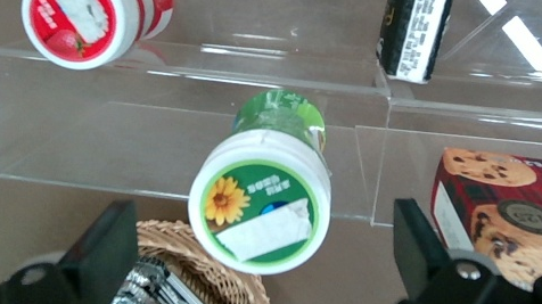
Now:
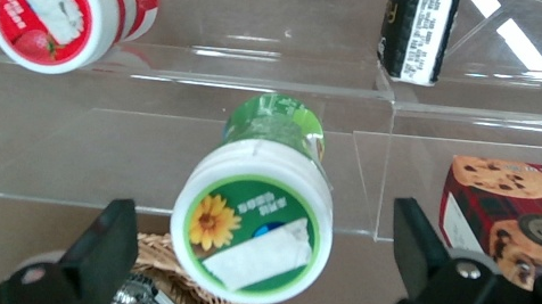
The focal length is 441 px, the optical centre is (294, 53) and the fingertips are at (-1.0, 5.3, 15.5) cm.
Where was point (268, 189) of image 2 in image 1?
[274, 172]
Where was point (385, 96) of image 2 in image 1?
[382, 92]
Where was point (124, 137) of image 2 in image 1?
[143, 127]
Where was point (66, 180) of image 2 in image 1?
[90, 166]
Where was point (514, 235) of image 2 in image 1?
[492, 217]
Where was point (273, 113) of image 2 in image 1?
[279, 107]
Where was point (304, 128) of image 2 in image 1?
[307, 120]
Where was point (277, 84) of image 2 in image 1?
[283, 81]
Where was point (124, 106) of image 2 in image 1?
[143, 99]
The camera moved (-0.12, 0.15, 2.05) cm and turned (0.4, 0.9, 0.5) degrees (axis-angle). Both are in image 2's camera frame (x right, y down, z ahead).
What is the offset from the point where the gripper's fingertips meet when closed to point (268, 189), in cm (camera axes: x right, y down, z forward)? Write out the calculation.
Match in image 1: (274, 172)
Lens distortion: small
With the camera's turn undone = (274, 172) rotated by (-0.4, -0.9, -0.5) degrees = (268, 176)
Parallax in y = 176 - 189 = -13 px
Pixels from centre = 176 - 53 = 123 px
Depth = (focal length * move down - pixels from centre * move ahead) / parallax = (441 * 0.15 - 123 * 2.05) / (-13) = (66.15 - 252.15) / (-13) = -186 / (-13) = 14.3 cm
Right of the camera = (x - centre x) * depth / focal length = (268 - 294) * 14.3 / 441 = -0.8 cm
Down from the camera = (y - centre y) * depth / focal length = (189 - 53) * 14.3 / 441 = 4.4 cm
Offset = (right, down, depth) - fingertips = (-0.8, 4.4, 14.3) - (-1.0, 5.3, 15.5) = (0.2, -0.9, -1.2) cm
If I closed now, would that point be between the fingertips? maybe
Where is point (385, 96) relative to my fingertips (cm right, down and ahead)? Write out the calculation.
Match in image 1: (382, 92)
Lens distortion: small
With the camera's turn undone = (382, 92) rotated by (-0.4, -0.9, -0.5) degrees = (375, 94)
Parallax in x = 375 - 385 = -10 px
Pixels from centre = 375 - 294 = 81 px
Depth = (focal length * move right - pixels from centre * move ahead) / parallax = (441 * (-0.12) - 81 * 2.05) / (-10) = (-52.92 - 166.05) / (-10) = -218.97 / (-10) = 21.9 cm
Right of the camera = (x - centre x) * depth / focal length = (385 - 294) * 21.9 / 441 = 4.5 cm
Down from the camera = (y - centre y) * depth / focal length = (96 - 53) * 21.9 / 441 = 2.1 cm
Offset = (right, down, depth) - fingertips = (4.5, 2.1, 21.9) - (-1.0, 5.3, 15.5) = (5.5, -3.2, 6.4) cm
If I closed now, would that point be between the fingertips? no
